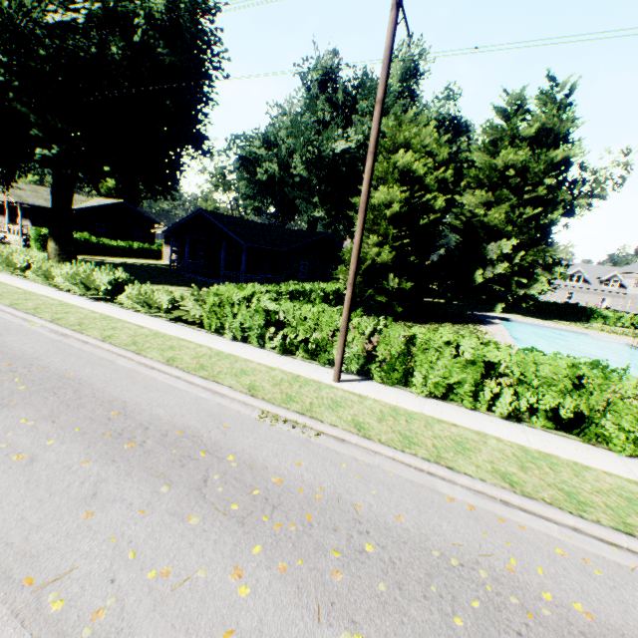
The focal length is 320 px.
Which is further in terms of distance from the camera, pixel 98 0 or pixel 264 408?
pixel 98 0

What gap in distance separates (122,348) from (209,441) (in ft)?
16.8

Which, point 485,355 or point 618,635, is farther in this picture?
point 485,355

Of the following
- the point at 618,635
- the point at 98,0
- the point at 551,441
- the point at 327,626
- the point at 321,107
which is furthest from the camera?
the point at 321,107

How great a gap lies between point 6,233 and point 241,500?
157ft

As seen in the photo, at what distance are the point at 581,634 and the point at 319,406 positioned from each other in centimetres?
487

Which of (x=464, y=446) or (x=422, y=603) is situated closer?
(x=422, y=603)

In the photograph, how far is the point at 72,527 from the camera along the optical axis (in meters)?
3.58

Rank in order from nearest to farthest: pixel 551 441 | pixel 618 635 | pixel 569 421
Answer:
pixel 618 635
pixel 551 441
pixel 569 421

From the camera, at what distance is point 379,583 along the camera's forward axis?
136 inches

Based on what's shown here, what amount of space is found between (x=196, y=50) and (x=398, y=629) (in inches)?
1021

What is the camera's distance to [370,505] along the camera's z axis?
14.9 feet

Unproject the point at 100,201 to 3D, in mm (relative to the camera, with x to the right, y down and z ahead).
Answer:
(-27030, -14469, 39406)

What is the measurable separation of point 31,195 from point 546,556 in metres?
47.0

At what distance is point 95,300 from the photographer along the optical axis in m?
14.1

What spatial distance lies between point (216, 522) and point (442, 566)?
2740mm

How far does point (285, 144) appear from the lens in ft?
128

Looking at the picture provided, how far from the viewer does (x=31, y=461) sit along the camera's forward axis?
447cm

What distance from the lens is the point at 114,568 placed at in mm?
3207

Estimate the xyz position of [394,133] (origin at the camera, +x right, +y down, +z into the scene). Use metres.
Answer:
(4.38, -10.82, 18.56)

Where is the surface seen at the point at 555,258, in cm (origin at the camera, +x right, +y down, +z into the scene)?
(2477, -631, 3338)

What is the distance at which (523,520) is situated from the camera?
4691 millimetres

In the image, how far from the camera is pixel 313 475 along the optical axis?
502 centimetres
